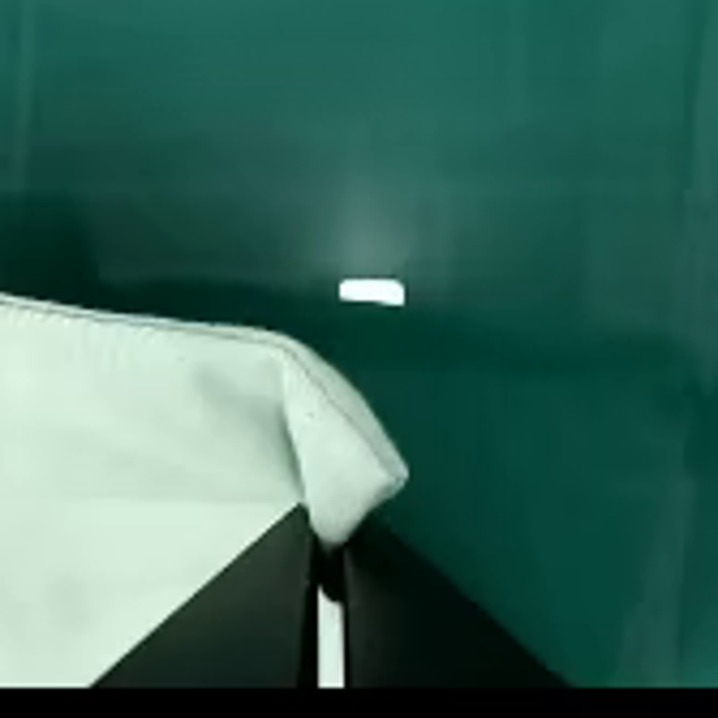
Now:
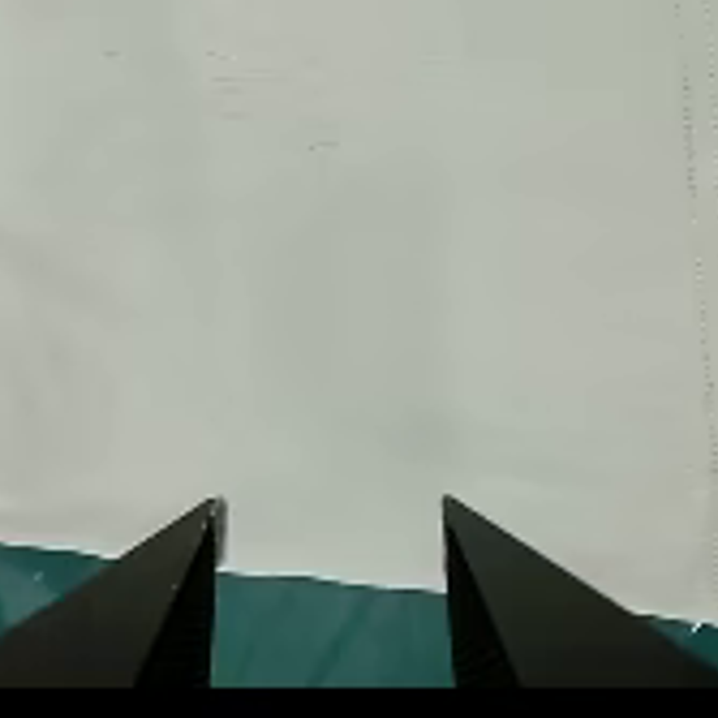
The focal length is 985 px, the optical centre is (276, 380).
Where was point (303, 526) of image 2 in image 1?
out of view
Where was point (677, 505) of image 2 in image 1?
out of view
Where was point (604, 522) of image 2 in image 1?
out of view
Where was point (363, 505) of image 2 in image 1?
out of view
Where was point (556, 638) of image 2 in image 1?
on the gripper
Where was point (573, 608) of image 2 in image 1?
on the gripper
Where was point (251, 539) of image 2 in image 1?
out of view
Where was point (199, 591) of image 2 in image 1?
on the gripper
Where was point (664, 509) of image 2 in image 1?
out of view
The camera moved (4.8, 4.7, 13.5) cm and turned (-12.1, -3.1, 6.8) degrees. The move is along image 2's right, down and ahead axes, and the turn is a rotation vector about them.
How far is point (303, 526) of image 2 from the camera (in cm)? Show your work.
In image 1: out of view, so can't triangulate
Depth ~ 33.9 cm
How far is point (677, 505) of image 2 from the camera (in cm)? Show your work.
In image 1: out of view, so can't triangulate
Depth ~ 28.0 cm
